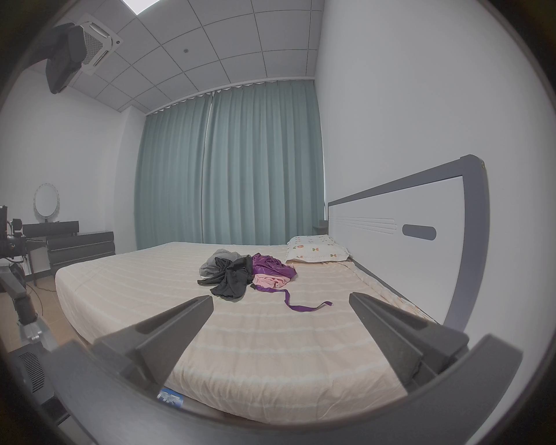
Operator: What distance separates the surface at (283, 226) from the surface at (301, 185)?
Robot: Approximately 0.58 meters
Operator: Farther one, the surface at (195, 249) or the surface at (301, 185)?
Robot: The surface at (301, 185)
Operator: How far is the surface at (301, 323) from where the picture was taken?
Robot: Approximately 0.40 meters
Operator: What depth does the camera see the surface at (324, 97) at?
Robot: Approximately 1.44 meters
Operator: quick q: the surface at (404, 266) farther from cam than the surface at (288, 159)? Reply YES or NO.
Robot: NO
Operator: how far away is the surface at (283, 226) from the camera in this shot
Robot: Approximately 1.94 meters
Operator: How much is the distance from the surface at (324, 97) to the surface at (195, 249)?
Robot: Approximately 2.27 meters
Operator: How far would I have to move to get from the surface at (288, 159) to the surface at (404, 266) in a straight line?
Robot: Approximately 1.80 meters
